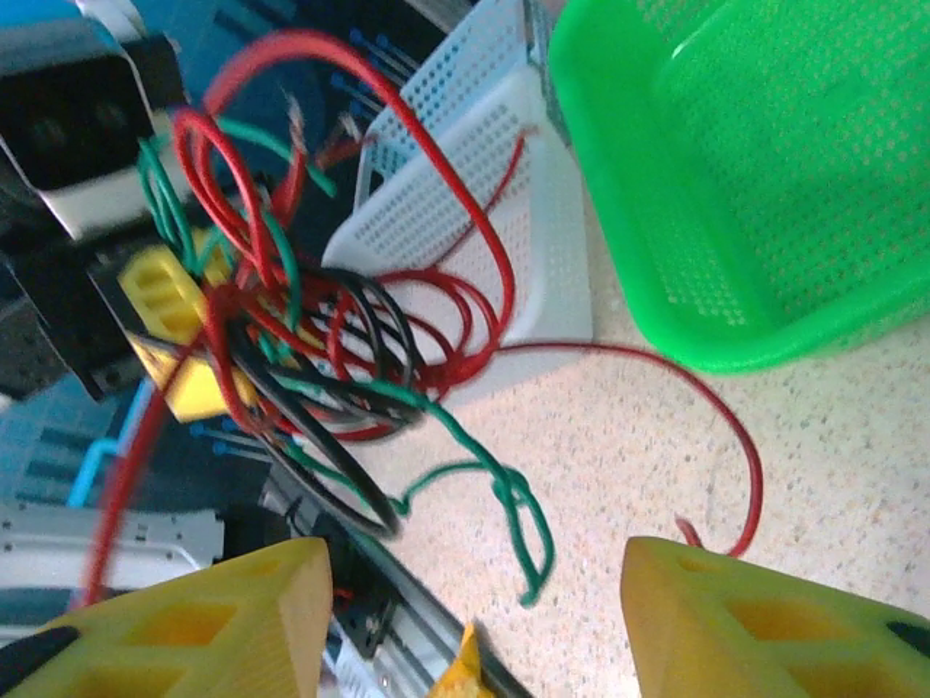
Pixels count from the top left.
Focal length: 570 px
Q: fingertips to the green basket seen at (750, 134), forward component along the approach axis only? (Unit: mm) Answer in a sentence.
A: The forward distance from the fingertips along the tool axis to the green basket is 351 mm.
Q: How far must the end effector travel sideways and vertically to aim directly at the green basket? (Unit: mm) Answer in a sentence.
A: The alignment correction needed for the green basket in the gripper's own frame is 194 mm right and 36 mm up.
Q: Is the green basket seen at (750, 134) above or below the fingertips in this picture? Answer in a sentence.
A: The green basket seen at (750, 134) appears above the fingertips in the picture.
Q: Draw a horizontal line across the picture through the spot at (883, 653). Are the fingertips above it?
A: Yes.
